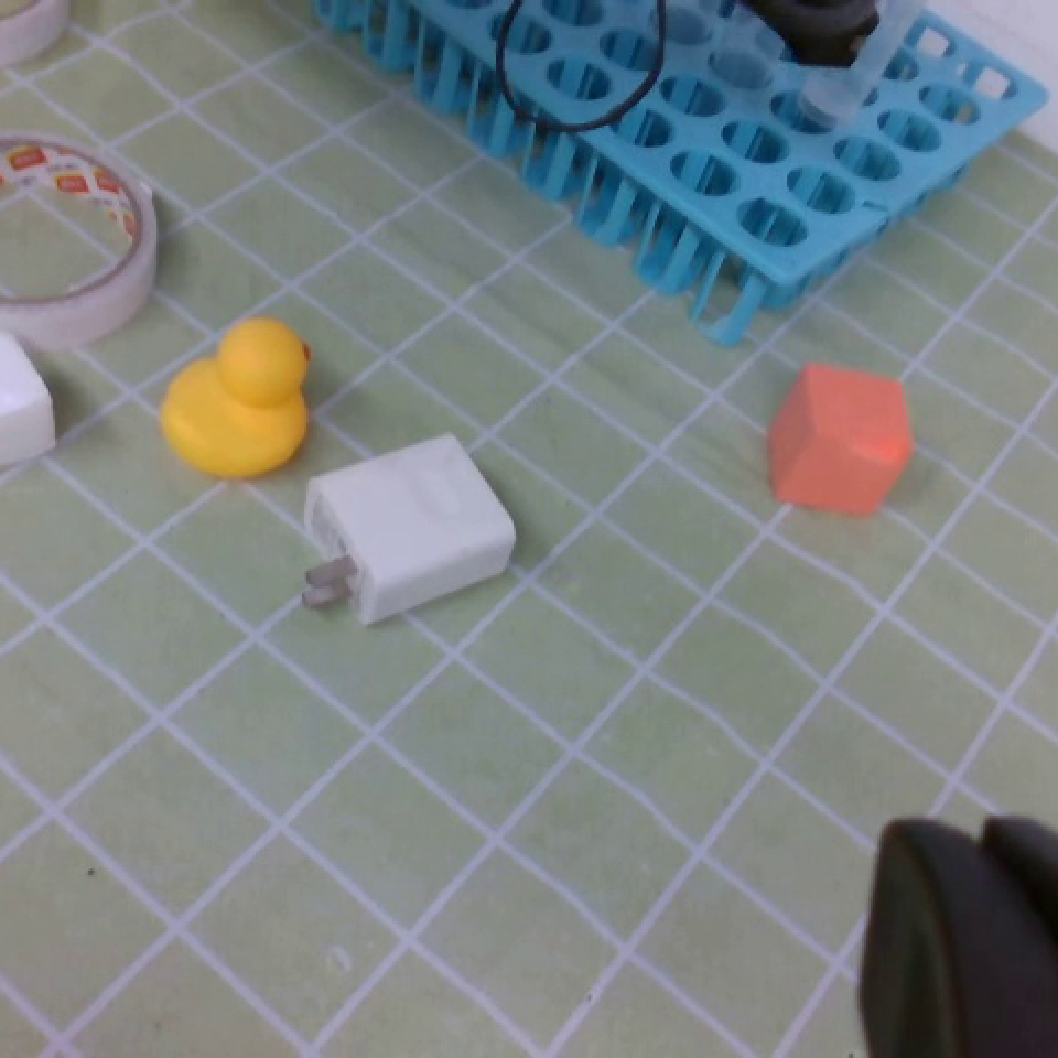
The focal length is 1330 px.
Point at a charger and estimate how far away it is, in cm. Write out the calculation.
Location: (411, 527)
Opposite edges: (325, 556), (497, 500)
Apparent size = √((497 − 325)² + (556 − 500)²) = 181 px
Physical size ≈ 5.8 cm
Distance = focal length × physical size ÷ apparent size = 1330 × 5.8 ÷ 181 = 42.6 cm
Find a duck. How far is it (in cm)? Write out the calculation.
Location: (234, 417)
Opposite edges: (232, 477), (237, 325)
Apparent size = √((237 − 232)² + (477 − 325)²) = 152 px
Physical size ≈ 5.0 cm
Distance = focal length × physical size ÷ apparent size = 1330 × 5.0 ÷ 152 = 43.8 cm
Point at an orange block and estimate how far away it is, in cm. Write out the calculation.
Location: (843, 435)
Opposite edges: (773, 426), (911, 455)
Apparent size = √((911 − 773)² + (455 − 426)²) = 141 px
Physical size ≈ 5.0 cm
Distance = focal length × physical size ÷ apparent size = 1330 × 5.0 ÷ 141 = 47.2 cm
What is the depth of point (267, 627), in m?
0.42
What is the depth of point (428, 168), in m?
0.56
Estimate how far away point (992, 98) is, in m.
0.60
